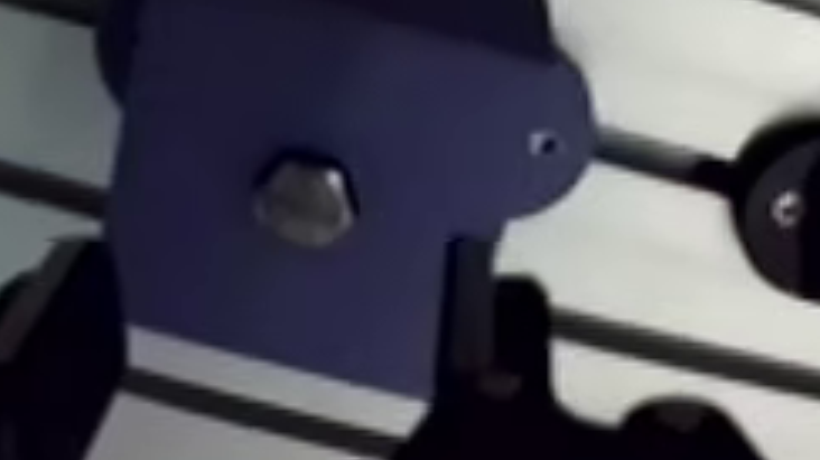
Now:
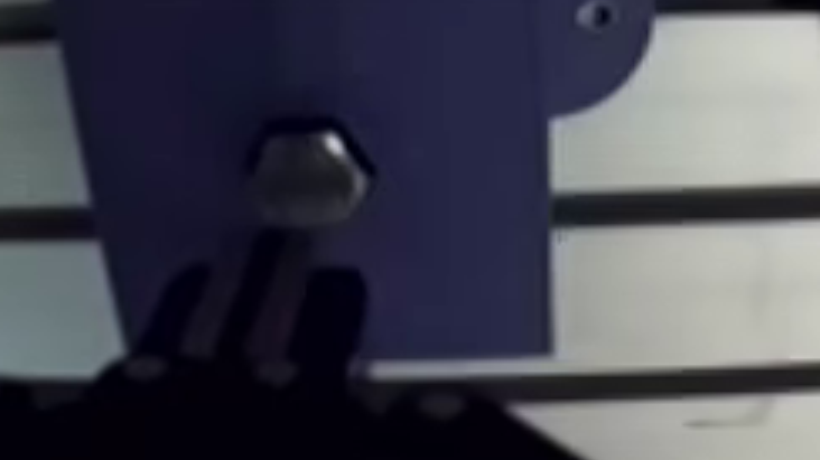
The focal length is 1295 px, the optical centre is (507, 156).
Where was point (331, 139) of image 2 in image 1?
[334, 177]
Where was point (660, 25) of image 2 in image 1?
[592, 168]
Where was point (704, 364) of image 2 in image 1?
out of view
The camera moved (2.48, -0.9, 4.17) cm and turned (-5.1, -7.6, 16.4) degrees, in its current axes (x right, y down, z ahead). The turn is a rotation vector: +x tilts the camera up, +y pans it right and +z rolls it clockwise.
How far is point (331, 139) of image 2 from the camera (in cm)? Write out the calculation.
Match in image 1: (334, 177)
Lens distortion: small
Without the rotation = (334, 177) rotated by (5.1, 7.6, -16.4) degrees = (501, 87)
Shift in x = 501 - 331 = 170 px
Pixels from centre = 501 - 507 = -6 px
Depth = (focal length × move right - pixels from centre × move ahead) / shift = (1295 × 2.48 - (-6) × 4.17) / 170 = (3211.6 - (-25.02)) / 170 = 3236.62 / 170 = 19.0 cm
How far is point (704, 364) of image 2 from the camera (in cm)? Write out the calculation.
Match in image 1: out of view, so can't triangulate
Depth ≈ 30.4 cm
